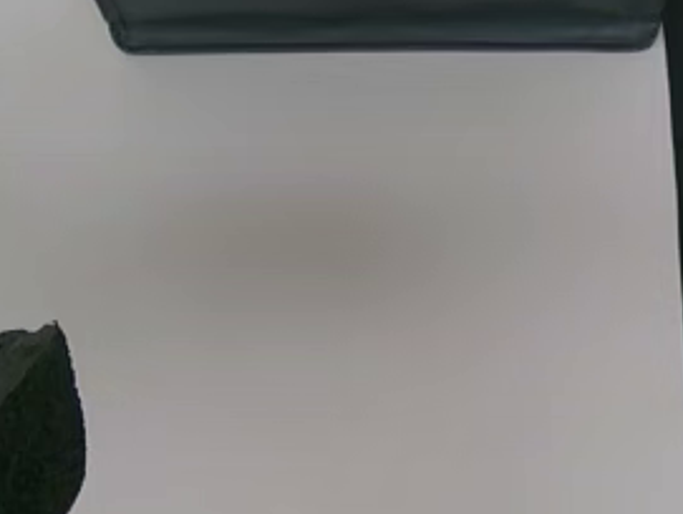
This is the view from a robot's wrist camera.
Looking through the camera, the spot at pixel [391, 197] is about 50.0 centimetres away.
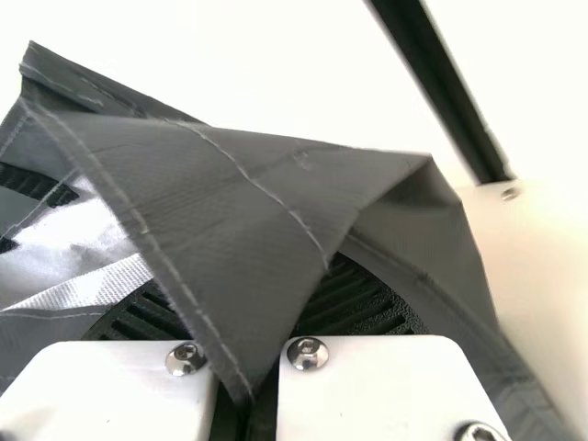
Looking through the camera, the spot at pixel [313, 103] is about 40.2 centimetres away.
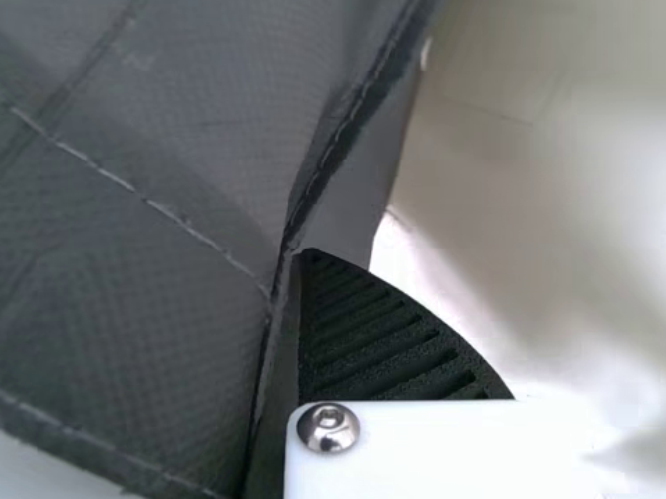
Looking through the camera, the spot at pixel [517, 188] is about 25.0 centimetres away.
